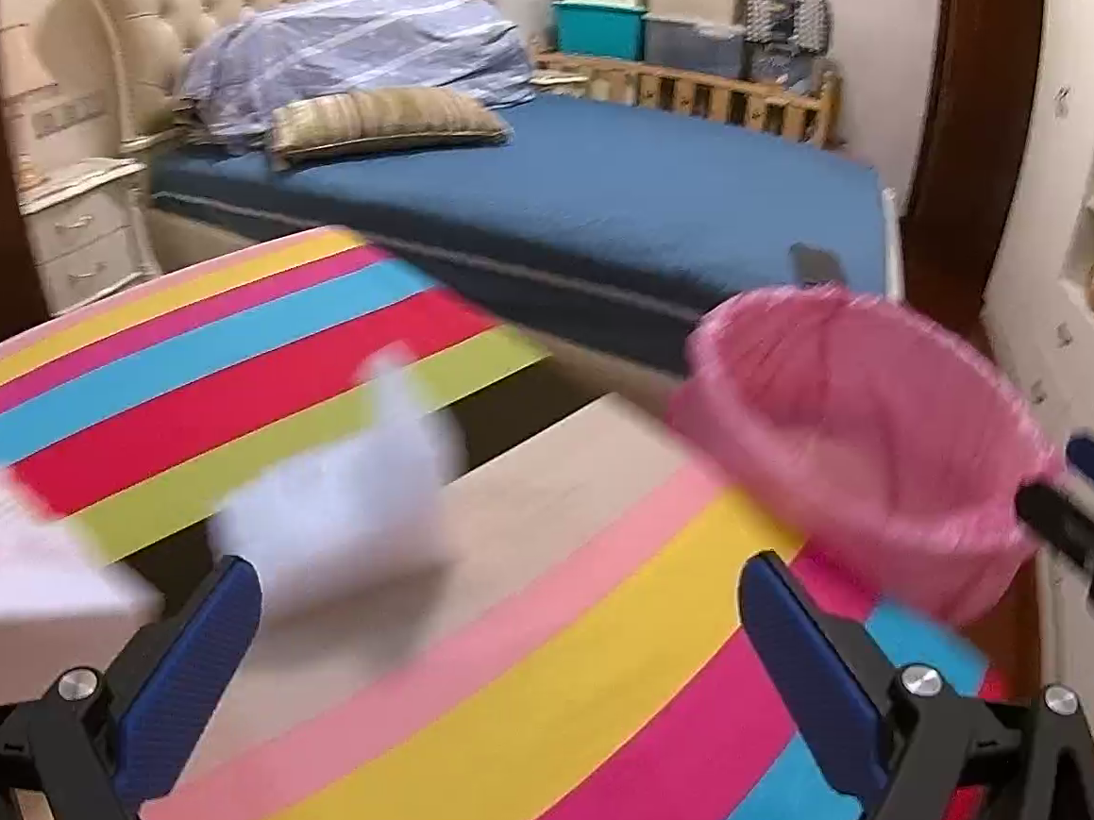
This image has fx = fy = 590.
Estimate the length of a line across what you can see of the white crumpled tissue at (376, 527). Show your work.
Physical span: about 6.2 cm
Edges: (304, 452), (421, 573)
Apparent span = sqrt((421 - 304)^2 + (573 - 452)^2) = 168 px
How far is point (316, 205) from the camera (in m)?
1.119
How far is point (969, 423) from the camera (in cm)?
30.5
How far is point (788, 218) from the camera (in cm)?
99.4
